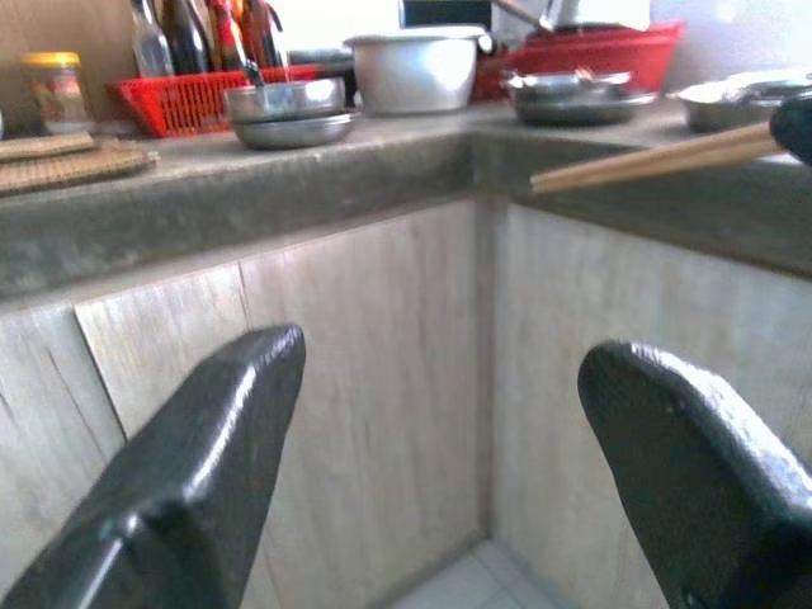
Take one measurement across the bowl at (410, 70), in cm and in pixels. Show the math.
Actual size ≈ 19.1 cm
Endpoints: (357, 75), (474, 66)
Size in the image = √((474 − 357)² + (75 − 66)²) = 117 px
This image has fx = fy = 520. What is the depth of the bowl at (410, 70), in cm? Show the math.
Depth = focal length × actual size / size in the image = 520 × 19.1 / 117 = 84.9 cm
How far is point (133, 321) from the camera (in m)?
0.494
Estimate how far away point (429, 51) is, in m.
0.773
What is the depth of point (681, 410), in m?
0.071
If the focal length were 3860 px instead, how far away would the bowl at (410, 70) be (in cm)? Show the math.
Depth = focal length × actual size / size in the image = 3860 × 19.1 / 117 = 630.1 cm
